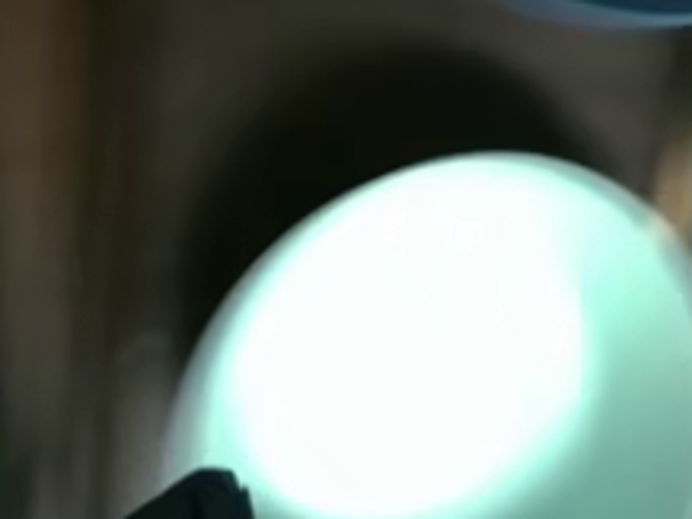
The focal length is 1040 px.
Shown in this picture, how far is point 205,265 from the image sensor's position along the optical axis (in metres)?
0.251

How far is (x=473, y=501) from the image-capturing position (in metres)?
0.269

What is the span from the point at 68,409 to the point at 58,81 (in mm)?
71

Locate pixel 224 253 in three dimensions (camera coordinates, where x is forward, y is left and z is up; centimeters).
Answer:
(25.1, 2.6, 0.2)

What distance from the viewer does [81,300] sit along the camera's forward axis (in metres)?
0.244

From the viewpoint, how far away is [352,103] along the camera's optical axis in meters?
0.256

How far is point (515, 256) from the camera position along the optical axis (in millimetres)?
263

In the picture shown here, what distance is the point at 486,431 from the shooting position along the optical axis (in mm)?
269

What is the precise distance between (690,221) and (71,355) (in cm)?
16.1

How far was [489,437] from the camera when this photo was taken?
0.883 ft

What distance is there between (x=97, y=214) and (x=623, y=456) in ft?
0.444

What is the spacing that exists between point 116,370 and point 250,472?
3.8 cm

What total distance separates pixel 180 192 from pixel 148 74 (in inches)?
1.07

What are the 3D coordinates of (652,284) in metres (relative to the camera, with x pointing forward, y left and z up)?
(0.241, -0.073, -0.007)

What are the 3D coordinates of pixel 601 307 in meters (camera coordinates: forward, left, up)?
(0.260, -0.065, -0.013)

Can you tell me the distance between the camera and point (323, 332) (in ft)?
0.837

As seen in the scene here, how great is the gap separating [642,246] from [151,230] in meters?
0.111

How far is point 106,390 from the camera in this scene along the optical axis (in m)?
0.247
